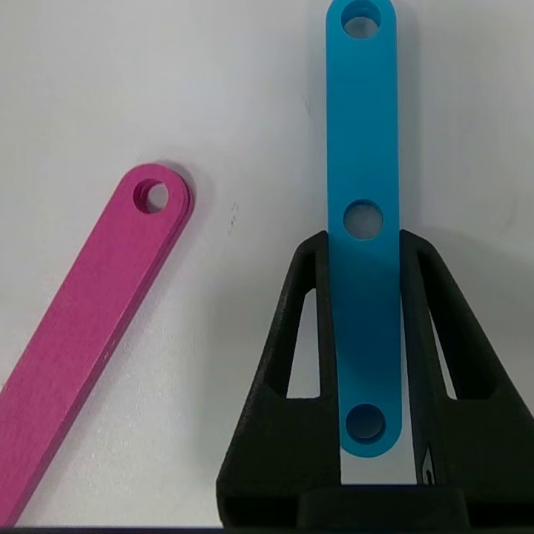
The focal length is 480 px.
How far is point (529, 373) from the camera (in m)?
0.117
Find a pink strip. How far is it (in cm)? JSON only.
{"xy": [132, 238], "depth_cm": 11.8}
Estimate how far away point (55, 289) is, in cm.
11.9
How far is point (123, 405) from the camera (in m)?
0.119
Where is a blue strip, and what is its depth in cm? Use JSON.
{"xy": [360, 58], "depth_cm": 11.6}
